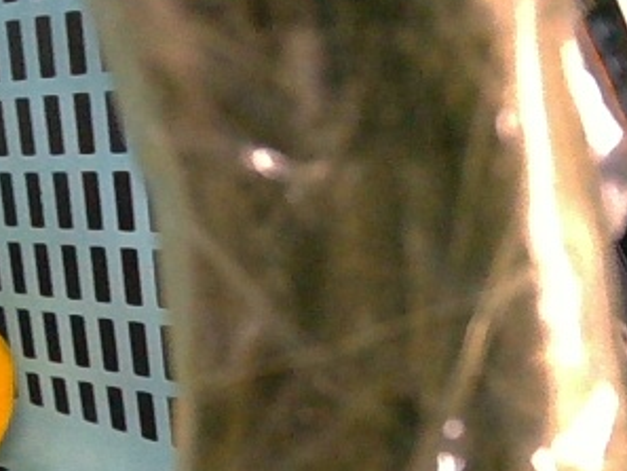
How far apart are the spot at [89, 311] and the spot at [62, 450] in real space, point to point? Estimated: 6.3 cm.
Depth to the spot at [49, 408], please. Estimated at 33.4 cm.
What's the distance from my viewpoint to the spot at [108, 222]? It's 30.4 cm away.
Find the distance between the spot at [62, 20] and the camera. Close to 29.8 cm.
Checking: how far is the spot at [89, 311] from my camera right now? About 31.6 cm.
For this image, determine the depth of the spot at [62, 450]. It's about 33.0 cm away.
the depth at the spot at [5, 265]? Close to 33.4 cm.
